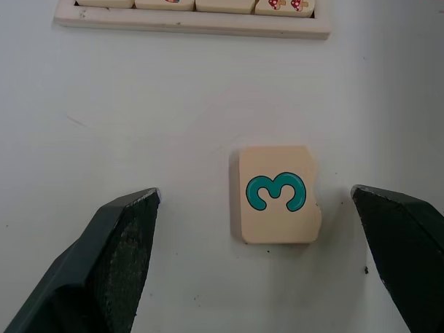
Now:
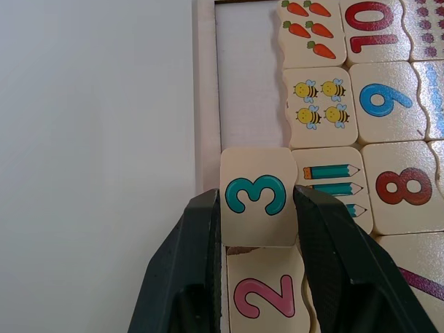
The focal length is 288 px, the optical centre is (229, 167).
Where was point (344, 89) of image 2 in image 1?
out of view
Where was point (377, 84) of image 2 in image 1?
out of view
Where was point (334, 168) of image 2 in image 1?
out of view
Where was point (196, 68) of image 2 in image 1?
out of view
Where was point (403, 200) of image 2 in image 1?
out of view
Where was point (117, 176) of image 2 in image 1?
out of view
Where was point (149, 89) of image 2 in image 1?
out of view
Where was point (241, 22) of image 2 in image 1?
out of view
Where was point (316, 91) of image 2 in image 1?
out of view
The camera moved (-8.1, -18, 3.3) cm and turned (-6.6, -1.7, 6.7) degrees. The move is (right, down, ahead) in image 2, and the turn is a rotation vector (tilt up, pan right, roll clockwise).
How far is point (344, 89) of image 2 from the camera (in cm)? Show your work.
Same point in image 1: out of view, so can't triangulate
Estimated depth ≈ 11.9 cm
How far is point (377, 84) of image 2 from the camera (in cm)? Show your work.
Same point in image 1: out of view, so can't triangulate
Estimated depth ≈ 11.9 cm
